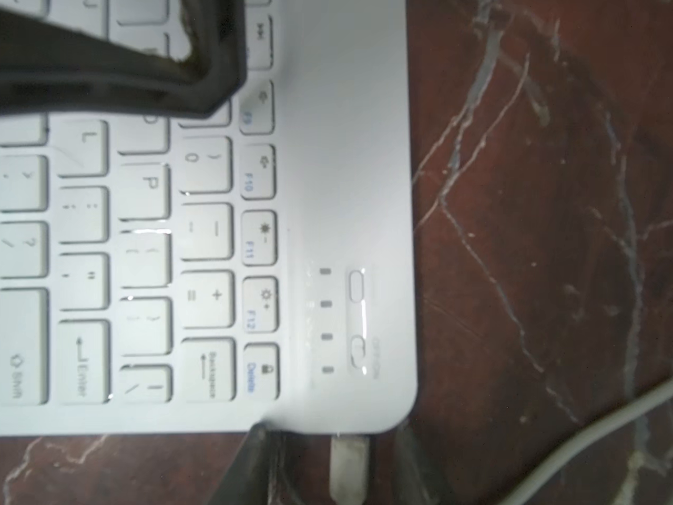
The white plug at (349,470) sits 0.8 centimetres from the gripper's fingertips.
